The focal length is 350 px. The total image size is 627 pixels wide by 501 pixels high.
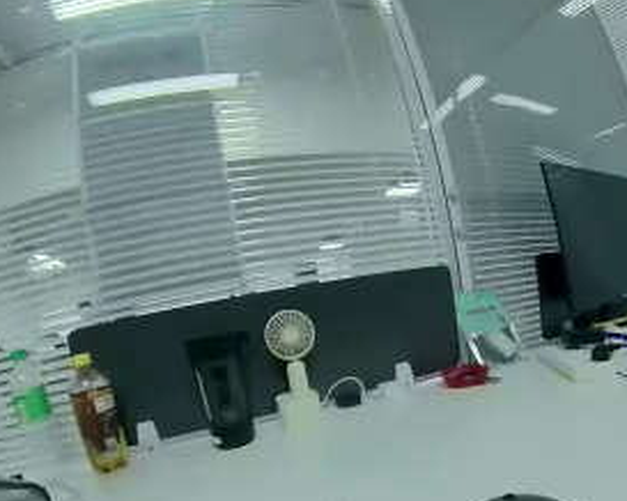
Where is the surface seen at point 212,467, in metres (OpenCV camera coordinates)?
(-0.151, 0.313, 0.428)

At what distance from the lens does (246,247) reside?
2.401 feet

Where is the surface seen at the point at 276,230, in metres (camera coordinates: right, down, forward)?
(-0.078, -0.043, 0.759)

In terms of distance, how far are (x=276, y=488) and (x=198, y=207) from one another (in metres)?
0.566

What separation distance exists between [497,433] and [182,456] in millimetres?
499

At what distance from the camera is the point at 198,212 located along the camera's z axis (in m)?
0.722

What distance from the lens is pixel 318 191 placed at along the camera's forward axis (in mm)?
807

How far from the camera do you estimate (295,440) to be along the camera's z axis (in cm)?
49.6

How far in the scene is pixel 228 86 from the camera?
2.673 ft

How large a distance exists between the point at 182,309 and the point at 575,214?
0.939 m

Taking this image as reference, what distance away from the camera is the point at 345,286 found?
0.697 m

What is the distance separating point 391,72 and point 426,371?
0.783 m

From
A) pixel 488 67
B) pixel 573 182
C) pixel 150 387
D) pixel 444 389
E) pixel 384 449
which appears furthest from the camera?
pixel 488 67

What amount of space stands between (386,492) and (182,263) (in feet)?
1.861

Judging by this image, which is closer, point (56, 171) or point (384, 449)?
point (384, 449)

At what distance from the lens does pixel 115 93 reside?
740mm

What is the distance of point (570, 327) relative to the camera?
0.869 m

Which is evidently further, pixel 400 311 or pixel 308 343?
pixel 400 311

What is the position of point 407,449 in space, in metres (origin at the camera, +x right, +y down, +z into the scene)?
(0.133, 0.258, 0.406)

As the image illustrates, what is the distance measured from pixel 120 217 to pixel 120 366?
310 mm

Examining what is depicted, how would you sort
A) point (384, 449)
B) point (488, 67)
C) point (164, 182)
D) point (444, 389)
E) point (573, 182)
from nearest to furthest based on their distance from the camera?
point (384, 449) < point (444, 389) < point (164, 182) < point (573, 182) < point (488, 67)

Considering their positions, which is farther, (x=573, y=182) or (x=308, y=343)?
(x=573, y=182)

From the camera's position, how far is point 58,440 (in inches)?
17.84
